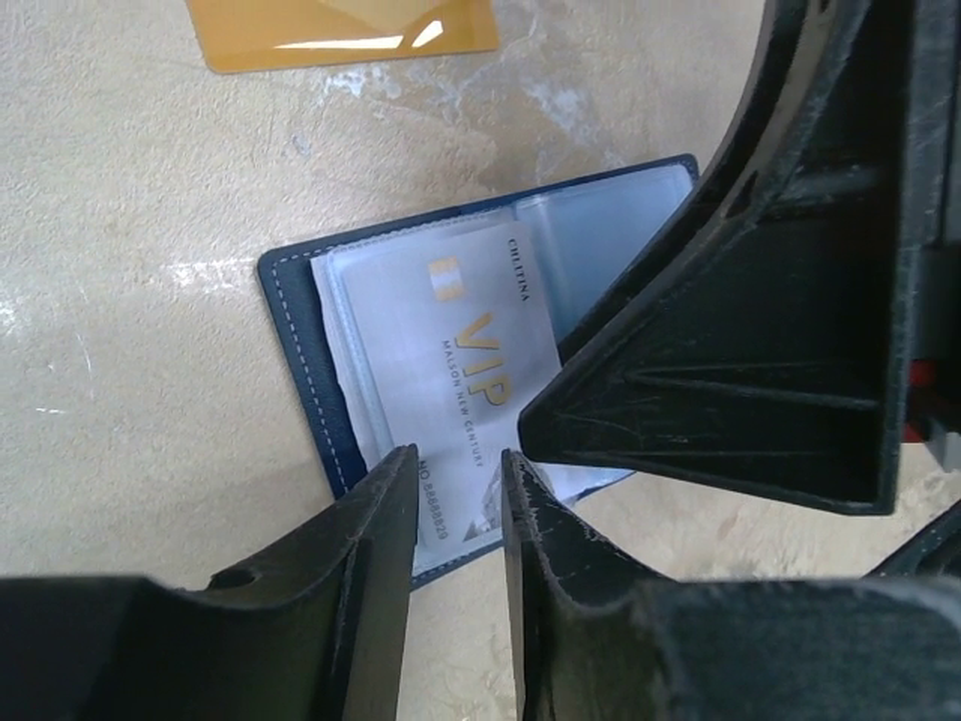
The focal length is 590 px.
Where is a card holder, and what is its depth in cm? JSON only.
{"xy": [595, 221], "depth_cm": 18.7}
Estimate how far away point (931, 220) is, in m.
0.089
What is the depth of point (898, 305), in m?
0.095
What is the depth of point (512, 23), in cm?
18.1
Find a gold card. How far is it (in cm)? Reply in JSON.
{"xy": [242, 33], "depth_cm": 14.5}
